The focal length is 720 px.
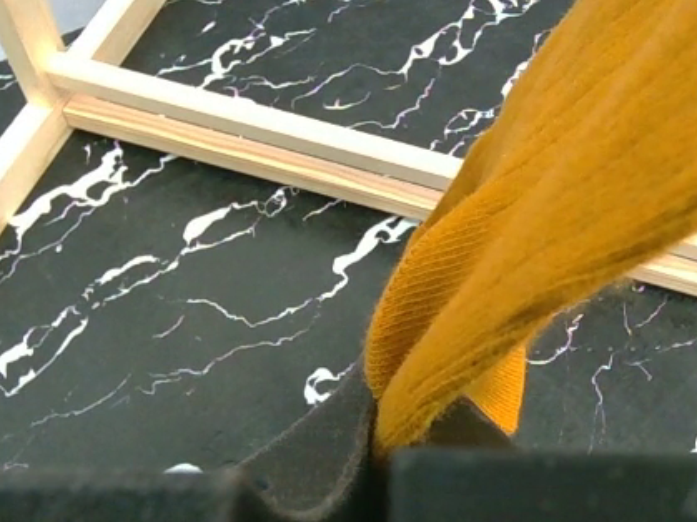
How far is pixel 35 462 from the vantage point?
0.305m

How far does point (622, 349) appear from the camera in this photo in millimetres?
336

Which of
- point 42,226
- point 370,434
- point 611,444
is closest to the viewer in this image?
point 370,434

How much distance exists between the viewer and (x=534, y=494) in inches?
1.24

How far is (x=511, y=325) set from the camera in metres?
0.079

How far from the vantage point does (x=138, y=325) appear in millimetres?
336

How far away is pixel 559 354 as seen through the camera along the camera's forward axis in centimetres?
33.4

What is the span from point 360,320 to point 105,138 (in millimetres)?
163

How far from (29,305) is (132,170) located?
0.082m

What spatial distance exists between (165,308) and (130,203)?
0.061 metres

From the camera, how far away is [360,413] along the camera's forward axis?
0.324 ft

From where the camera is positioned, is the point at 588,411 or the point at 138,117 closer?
the point at 588,411

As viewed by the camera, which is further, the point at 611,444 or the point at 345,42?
the point at 345,42

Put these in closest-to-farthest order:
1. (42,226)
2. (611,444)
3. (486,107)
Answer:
(611,444)
(42,226)
(486,107)

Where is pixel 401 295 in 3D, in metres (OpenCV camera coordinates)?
(0.008, 0.005, 0.109)

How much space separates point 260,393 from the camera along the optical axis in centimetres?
32.2

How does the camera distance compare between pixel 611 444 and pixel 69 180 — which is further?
pixel 69 180

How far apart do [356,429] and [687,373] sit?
0.291 m

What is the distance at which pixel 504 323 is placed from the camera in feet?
0.261

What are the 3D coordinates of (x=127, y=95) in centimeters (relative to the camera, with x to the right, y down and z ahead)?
(-10.0, -7.6, 34.9)

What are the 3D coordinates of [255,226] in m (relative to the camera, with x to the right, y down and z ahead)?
(-0.044, -0.017, 0.363)

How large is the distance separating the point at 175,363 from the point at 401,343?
0.777ft

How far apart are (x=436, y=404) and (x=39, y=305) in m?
0.289
